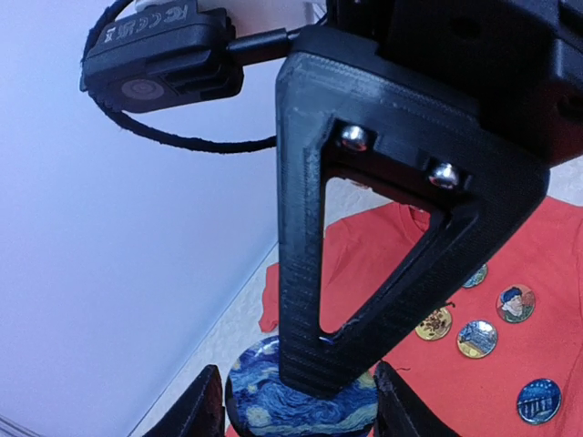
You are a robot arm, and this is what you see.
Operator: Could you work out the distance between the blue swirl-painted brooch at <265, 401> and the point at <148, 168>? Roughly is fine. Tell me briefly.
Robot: Just about 0.55 m.
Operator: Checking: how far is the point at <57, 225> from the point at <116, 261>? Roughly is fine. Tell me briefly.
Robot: It's about 0.13 m.
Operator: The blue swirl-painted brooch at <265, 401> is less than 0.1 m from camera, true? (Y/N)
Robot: Y
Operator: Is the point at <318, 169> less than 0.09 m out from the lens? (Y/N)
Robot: Y
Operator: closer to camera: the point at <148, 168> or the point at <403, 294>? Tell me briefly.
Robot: Looks like the point at <403, 294>.
